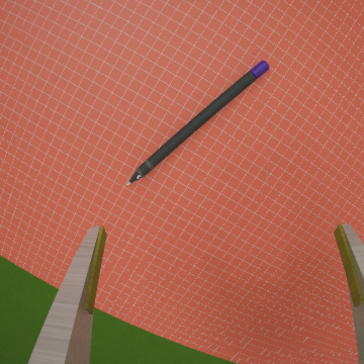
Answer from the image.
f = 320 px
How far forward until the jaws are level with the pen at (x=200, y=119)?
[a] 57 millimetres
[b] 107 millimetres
[b] 107 millimetres

